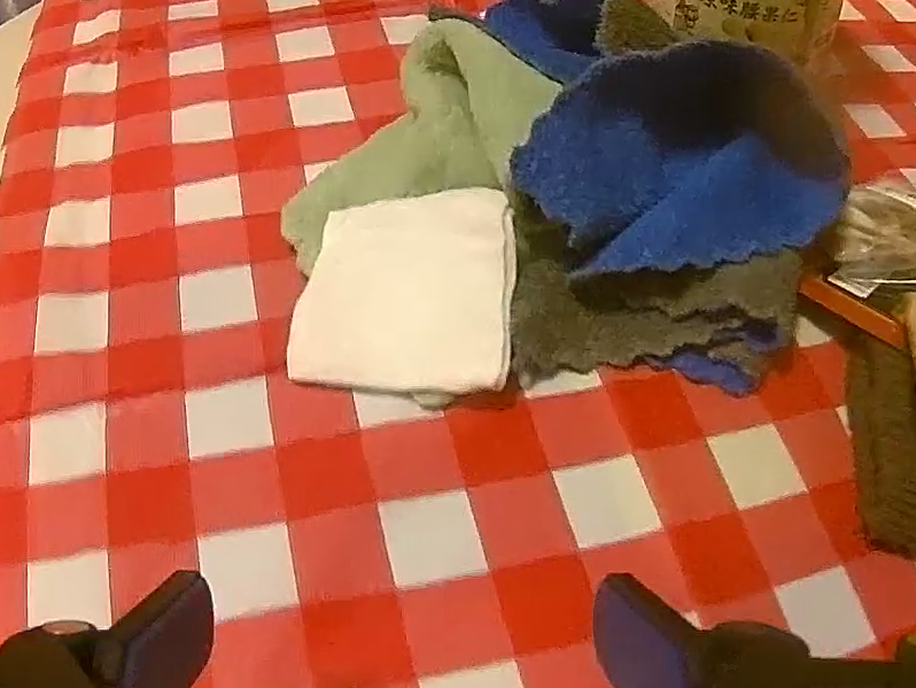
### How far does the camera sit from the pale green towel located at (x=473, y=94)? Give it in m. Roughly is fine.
0.29m from the camera.

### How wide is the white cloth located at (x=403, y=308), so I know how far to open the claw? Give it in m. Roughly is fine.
About 0.07m.

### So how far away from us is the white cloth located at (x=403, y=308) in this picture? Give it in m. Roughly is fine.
Approximately 0.28m.

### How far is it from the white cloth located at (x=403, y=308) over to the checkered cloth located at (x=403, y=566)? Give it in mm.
Roughly 87mm.

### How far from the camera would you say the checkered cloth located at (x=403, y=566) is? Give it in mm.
I'd estimate 242mm.

